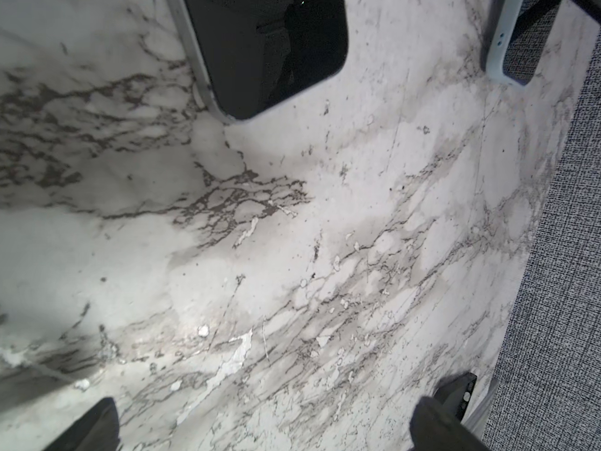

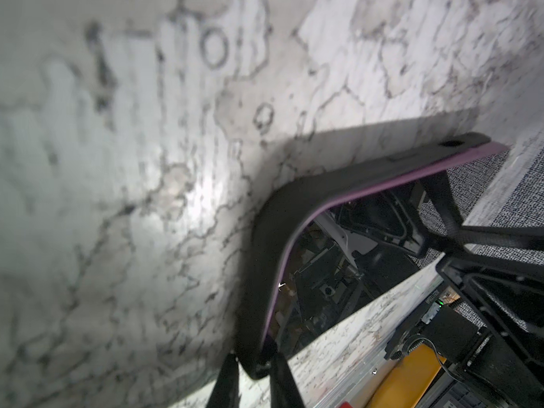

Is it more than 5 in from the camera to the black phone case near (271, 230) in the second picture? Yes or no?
no

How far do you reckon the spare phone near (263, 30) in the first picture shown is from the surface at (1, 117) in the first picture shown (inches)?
3.2 in

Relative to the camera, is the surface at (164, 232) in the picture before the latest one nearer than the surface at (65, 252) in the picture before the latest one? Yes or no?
no

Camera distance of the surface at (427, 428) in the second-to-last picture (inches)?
3.3 in

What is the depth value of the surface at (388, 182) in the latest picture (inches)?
3.0 in

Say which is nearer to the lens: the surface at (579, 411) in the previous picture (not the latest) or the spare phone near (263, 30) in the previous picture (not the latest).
the spare phone near (263, 30) in the previous picture (not the latest)

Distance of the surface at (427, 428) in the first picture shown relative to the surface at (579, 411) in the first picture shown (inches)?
28.9 in

